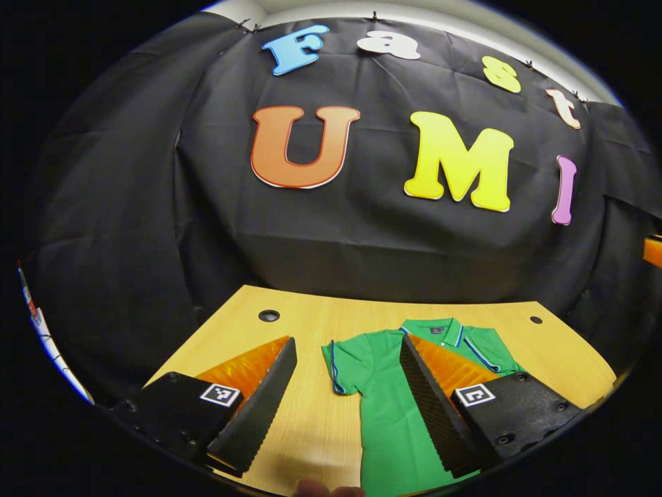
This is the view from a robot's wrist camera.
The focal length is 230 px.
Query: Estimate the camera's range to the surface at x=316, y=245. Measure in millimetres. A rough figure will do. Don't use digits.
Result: Six hundred nine millimetres.
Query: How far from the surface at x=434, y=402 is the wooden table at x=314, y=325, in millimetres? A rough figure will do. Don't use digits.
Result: Four hundred fifty-two millimetres.
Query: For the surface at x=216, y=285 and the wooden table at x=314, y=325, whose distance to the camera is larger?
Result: The surface at x=216, y=285.
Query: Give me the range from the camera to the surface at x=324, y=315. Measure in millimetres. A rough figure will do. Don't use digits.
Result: Five hundred thirty-eight millimetres.
